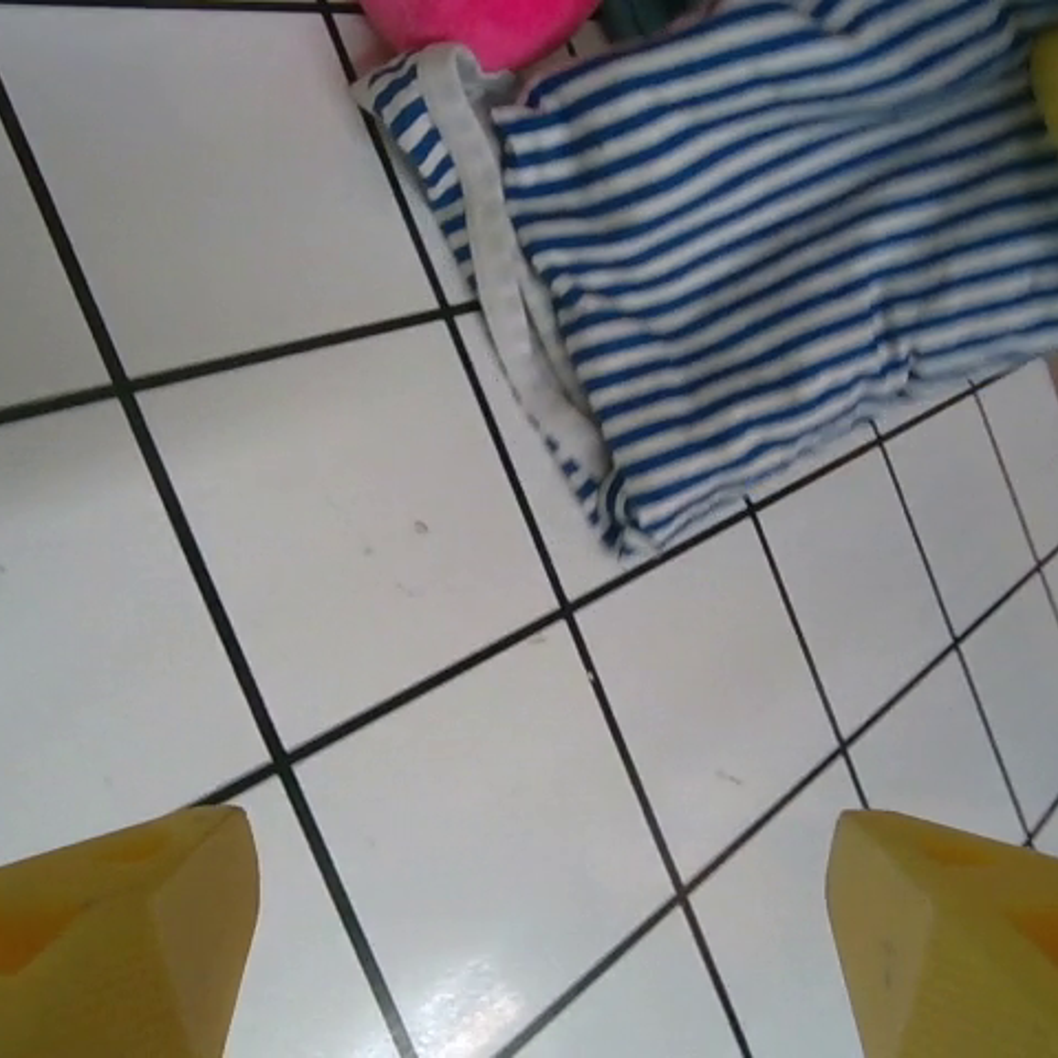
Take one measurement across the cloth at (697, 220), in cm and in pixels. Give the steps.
Real size ≈ 17.3 cm
Endpoints: (487, 322), (1026, 63)
Apparent size = √((1026 − 487)² + (322 − 63)²) = 598 px
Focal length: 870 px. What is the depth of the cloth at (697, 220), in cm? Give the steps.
Distance = focal length × real size / apparent size = 870 × 17.3 / 598 = 25.2 cm
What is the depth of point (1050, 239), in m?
0.255
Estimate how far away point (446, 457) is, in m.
0.259
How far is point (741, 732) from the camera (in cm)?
30.9
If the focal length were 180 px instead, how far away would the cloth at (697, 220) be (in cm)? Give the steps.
Distance = focal length × real size / apparent size = 180 × 17.3 / 598 = 5.2 cm
